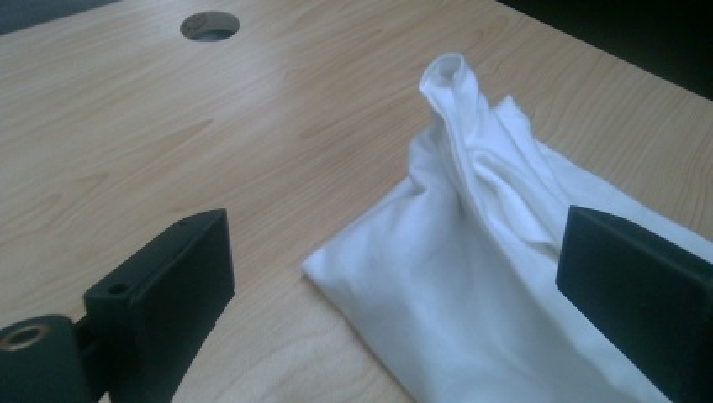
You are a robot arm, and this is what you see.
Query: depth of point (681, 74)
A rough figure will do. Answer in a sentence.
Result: I'd estimate 33 cm.
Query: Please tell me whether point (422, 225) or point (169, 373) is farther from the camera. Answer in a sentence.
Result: Point (422, 225) is further.
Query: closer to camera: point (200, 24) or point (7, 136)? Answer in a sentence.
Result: The nearer one is point (7, 136).
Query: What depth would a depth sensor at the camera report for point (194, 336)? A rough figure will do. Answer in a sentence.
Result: That's 8 cm.
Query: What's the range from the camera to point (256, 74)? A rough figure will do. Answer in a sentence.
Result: Its depth is about 28 cm.
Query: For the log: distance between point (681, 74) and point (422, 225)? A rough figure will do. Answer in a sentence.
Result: It's about 34 cm.
